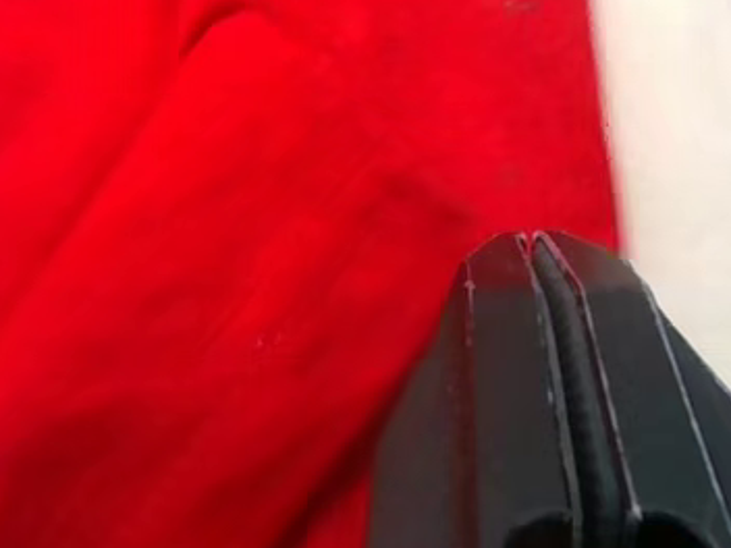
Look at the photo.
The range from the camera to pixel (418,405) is 7.2 cm.
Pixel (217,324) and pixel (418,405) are 2.4 cm apart.
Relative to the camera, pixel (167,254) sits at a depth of 8.6 cm.
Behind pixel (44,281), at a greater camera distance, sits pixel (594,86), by 2.4 cm.
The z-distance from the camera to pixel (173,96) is 9.5 cm.
